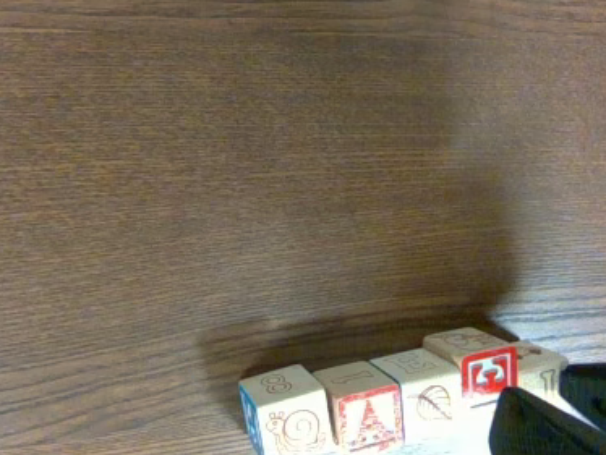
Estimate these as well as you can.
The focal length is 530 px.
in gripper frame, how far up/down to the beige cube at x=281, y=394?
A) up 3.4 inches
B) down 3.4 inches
B

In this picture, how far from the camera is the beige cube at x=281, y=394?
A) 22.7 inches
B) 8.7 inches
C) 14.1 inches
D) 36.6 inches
B

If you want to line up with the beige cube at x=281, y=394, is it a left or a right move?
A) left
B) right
B

